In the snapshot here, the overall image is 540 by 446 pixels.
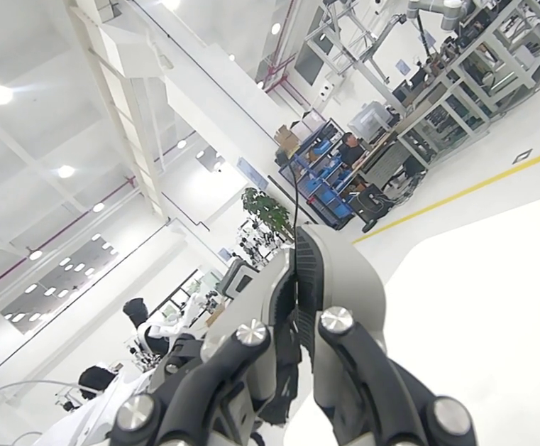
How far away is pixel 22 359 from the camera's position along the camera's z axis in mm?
6013

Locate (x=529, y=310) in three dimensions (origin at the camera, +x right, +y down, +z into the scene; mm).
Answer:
(334, 113, 371)

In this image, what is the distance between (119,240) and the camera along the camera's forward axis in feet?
23.056

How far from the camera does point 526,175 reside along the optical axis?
204.9 centimetres

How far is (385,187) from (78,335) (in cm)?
623.3

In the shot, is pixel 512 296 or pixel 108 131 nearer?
pixel 512 296

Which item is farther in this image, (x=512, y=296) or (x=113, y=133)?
(x=113, y=133)

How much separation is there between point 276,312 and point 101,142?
22.297ft

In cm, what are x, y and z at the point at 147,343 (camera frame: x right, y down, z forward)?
(-105.0, 106.3, 278.2)

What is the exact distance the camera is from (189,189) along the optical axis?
22.700ft

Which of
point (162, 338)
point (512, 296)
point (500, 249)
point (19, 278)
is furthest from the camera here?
point (19, 278)

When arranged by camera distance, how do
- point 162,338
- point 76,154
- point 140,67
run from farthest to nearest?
point 76,154
point 140,67
point 162,338

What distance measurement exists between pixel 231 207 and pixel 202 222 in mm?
699

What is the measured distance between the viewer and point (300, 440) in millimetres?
541

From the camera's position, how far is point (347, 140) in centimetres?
465.4

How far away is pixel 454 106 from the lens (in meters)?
3.791

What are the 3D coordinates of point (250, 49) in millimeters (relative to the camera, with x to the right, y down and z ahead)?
(-347, -3378, 6513)

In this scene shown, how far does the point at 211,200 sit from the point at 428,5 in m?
4.900

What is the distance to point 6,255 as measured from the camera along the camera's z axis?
6.163 m

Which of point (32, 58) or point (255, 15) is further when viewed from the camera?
point (255, 15)

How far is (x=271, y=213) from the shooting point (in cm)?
568.8

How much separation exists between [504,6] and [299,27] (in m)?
3.885

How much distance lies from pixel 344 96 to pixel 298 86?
1383mm
